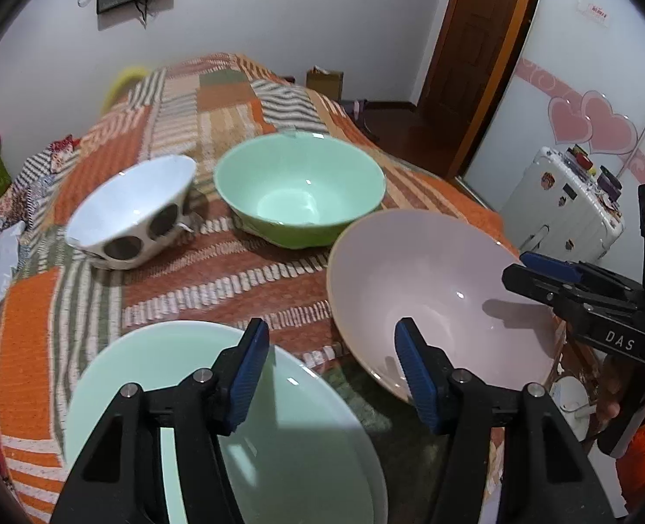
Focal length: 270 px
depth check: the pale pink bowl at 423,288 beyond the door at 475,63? Nope
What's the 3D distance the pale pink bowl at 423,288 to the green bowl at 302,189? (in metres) roughly 0.157 metres
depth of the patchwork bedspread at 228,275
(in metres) Maybe 0.191 metres.
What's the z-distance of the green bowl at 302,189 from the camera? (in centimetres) 27.0 centimetres or so.
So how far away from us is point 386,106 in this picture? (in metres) 1.963 metres or so.
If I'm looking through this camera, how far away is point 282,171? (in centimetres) Somewhere near 26.4 centimetres.
